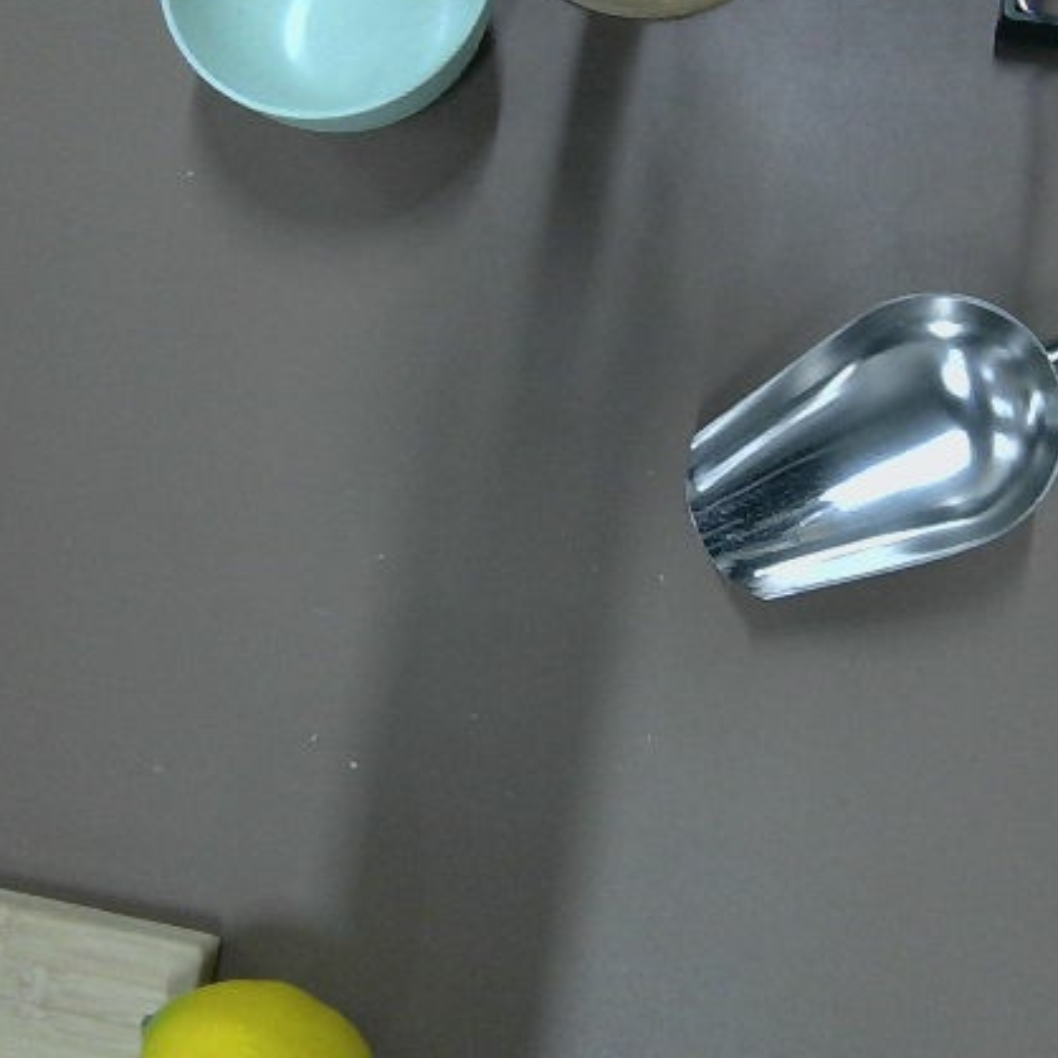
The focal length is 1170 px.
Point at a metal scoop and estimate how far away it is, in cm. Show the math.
Pixel: (907, 439)
Endpoints: (964, 298), (1034, 506)
Apparent size = sqrt((1034 - 964)^2 + (506 - 298)^2) = 219 px
Physical size: about 8.1 cm
Depth = focal length * physical size / apparent size = 1170 * 8.1 / 219 = 43.3 cm
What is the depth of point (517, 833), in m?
0.459
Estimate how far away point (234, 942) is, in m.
0.458
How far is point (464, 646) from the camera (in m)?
0.471
